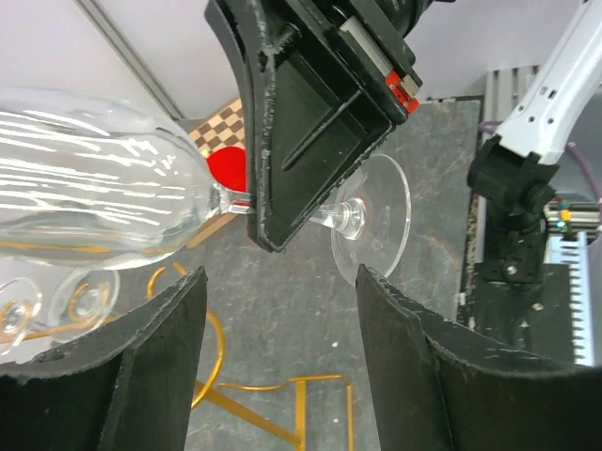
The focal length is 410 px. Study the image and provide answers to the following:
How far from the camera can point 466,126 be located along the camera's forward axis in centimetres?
69.4

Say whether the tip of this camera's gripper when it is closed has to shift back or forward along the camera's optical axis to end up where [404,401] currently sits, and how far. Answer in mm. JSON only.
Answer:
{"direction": "back", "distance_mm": 57}

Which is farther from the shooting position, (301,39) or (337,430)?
(337,430)

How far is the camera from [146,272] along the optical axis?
76.9 cm

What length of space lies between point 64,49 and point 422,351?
0.934 meters

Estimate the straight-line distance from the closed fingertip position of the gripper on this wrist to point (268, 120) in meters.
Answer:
0.071

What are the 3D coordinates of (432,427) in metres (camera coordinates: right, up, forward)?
(0.024, -0.038, 0.076)

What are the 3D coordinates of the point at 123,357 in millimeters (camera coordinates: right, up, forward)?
(-33, -24, 73)

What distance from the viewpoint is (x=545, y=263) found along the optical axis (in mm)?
529

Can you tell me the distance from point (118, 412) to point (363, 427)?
49.9 centimetres

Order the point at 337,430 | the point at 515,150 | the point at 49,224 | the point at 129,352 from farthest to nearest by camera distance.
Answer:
the point at 337,430, the point at 515,150, the point at 49,224, the point at 129,352

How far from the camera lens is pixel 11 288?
0.345 meters

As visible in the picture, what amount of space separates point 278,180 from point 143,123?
62 mm

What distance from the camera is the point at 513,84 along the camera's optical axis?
707 millimetres

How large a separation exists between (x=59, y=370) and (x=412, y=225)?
0.605 m

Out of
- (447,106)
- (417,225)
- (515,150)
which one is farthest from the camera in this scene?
(447,106)

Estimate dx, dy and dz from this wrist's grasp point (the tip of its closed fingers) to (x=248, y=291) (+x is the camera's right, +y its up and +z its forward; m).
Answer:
(-0.079, -0.090, 0.518)

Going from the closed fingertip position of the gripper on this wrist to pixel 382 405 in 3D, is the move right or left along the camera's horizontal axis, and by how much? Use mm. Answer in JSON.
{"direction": "right", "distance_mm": 30}

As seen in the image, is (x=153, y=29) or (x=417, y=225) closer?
(x=417, y=225)

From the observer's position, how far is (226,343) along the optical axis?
631mm

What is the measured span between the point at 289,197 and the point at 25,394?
0.147 metres

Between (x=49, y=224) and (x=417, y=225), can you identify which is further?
(x=417, y=225)

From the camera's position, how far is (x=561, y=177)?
23.06 inches

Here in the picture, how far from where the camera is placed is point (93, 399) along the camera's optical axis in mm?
60

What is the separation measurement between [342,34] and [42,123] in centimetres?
12.0

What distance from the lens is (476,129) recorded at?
684mm

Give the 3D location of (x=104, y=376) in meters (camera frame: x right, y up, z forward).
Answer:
(-0.032, -0.024, 0.064)
